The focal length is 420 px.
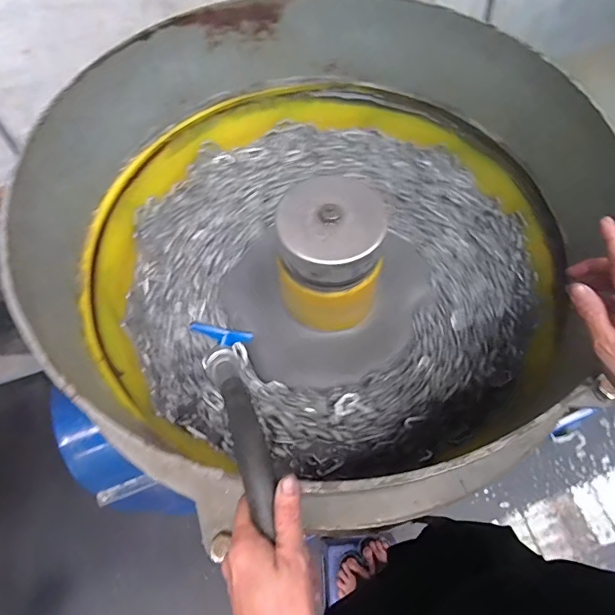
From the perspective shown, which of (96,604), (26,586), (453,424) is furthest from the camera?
(96,604)

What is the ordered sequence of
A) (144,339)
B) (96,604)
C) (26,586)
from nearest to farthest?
(144,339), (26,586), (96,604)

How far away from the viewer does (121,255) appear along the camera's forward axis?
691 millimetres

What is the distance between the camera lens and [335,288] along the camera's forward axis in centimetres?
60.0

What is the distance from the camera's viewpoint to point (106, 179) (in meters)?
0.651

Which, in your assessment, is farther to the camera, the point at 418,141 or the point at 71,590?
the point at 71,590

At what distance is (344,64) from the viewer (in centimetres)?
73.7

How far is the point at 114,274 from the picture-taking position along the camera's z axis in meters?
0.669

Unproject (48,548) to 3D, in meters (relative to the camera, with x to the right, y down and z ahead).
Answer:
(-0.889, 0.829, 1.474)

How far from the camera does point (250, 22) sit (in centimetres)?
66.9

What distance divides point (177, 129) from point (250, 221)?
198 mm

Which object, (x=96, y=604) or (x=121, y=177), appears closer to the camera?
(x=121, y=177)

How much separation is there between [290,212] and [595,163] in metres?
0.395

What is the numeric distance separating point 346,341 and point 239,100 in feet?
1.588

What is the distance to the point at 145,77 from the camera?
2.090ft

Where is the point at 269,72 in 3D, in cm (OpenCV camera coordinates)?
(-6.8, -42.0, 75.2)

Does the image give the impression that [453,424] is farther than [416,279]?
No

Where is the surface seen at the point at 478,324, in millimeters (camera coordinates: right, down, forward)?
(274, 27, 660)

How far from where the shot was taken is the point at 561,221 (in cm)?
60.2

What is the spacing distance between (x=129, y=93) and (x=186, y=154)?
158 mm

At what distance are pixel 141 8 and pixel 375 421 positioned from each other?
1.359 metres

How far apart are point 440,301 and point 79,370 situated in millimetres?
537

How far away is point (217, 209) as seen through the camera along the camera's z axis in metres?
0.778
